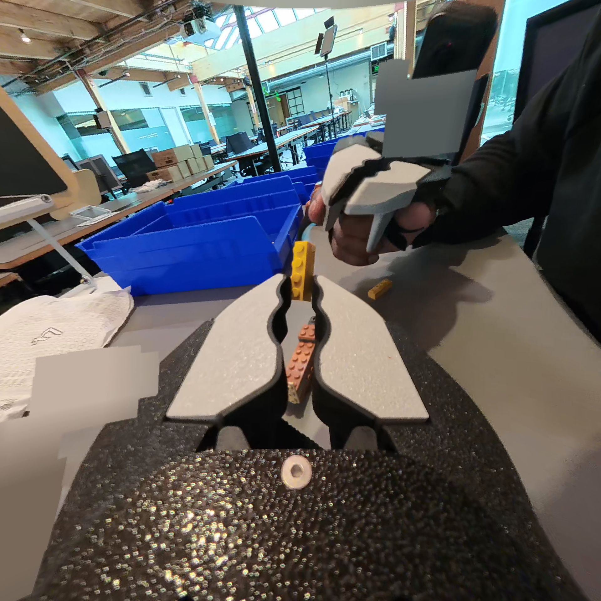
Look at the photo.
[request] How far away does the point at (508, 403) sit from the point where this was shot?
1: 110 millimeters 2: 172 millimeters
[reply] 2: 172 millimeters
[request] How far away does the point at (477, 261) sit from the point where this was shot?
1: 307 millimeters 2: 74 millimeters 3: 37 millimeters 4: 151 millimeters
[reply] 1: 307 millimeters
[request] How far away does the point at (555, 89) sit from the point where this was shot?
1: 141 millimeters 2: 269 millimeters
[reply] 2: 269 millimeters
[request] How far away does the point at (416, 359) sit from the point where this was shot?
1: 41 millimeters 2: 79 millimeters
[reply] 2: 79 millimeters
[request] How far away does the point at (270, 140) sit from the point where this was shot?
1: 2194 millimeters 2: 5322 millimeters 3: 1409 millimeters 4: 3417 millimeters
[reply] 3: 1409 millimeters
[request] How far away does the point at (22, 19) sit from the point where this was shot?
1: 3998 millimeters 2: 11603 millimeters 3: 6811 millimeters 4: 2347 millimeters
[reply] 1: 3998 millimeters
